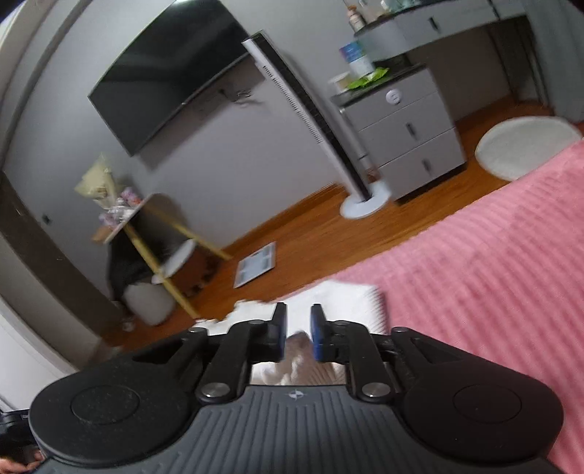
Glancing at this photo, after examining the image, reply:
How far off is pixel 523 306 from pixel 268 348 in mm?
187

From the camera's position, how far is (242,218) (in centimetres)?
179.1

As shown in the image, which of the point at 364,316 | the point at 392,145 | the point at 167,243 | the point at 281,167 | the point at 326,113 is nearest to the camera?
the point at 364,316

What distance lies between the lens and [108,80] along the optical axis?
1120mm

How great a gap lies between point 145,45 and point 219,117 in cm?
66.5

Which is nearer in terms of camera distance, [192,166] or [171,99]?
[171,99]

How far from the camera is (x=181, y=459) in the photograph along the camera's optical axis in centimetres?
3.5

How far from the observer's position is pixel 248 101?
1365 mm

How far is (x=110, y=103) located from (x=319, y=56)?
1.24m

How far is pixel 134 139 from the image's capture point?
1.35 meters

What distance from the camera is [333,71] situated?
1170mm

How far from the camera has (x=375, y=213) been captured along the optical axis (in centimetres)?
127.8

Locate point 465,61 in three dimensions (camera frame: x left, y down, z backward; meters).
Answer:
(-1.003, -1.076, -1.077)

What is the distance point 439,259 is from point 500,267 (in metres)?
0.07

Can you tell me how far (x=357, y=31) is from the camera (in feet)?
3.23

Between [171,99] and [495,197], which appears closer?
[495,197]

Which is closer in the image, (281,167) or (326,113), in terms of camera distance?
(326,113)

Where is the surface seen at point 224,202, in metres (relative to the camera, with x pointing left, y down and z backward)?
(0.452, -0.280, -1.725)

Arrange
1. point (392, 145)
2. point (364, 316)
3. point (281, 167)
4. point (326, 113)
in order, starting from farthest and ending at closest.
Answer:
point (281, 167) → point (326, 113) → point (392, 145) → point (364, 316)

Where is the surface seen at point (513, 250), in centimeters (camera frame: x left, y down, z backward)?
(-18.8, 0.4, -17.8)

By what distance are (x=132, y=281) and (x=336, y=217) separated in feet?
4.60

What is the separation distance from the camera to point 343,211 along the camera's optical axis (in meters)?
1.44

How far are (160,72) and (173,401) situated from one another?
1.63 metres
